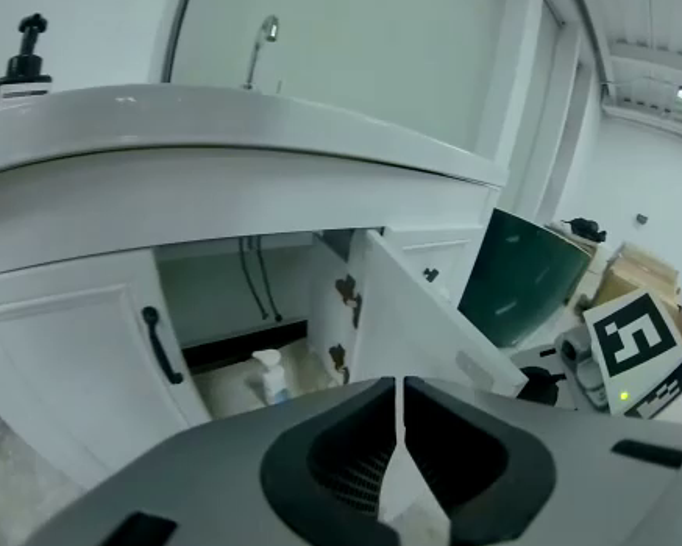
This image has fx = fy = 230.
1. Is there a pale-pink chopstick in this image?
Nope.
